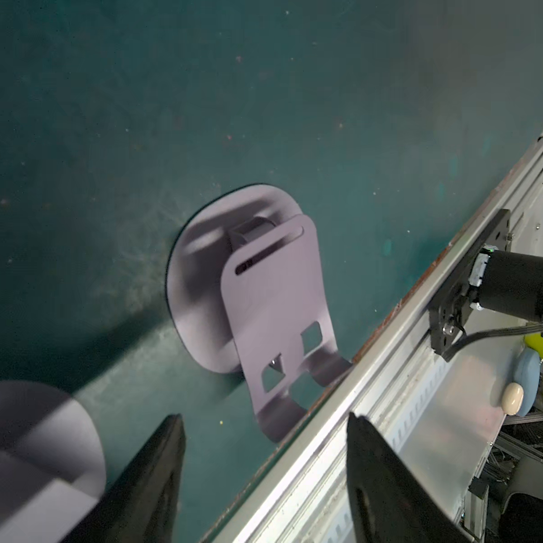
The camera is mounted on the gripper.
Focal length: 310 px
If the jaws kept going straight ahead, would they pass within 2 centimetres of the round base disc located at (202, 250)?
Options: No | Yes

No

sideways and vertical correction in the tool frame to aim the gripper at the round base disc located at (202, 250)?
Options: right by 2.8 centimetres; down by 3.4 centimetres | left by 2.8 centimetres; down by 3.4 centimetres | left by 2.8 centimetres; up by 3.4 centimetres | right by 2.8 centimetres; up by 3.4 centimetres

left by 2.8 centimetres; up by 3.4 centimetres

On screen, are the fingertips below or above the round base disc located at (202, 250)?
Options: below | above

below

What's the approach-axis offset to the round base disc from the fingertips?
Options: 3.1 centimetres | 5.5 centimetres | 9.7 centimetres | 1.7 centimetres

5.5 centimetres

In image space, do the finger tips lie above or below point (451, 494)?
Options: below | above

above

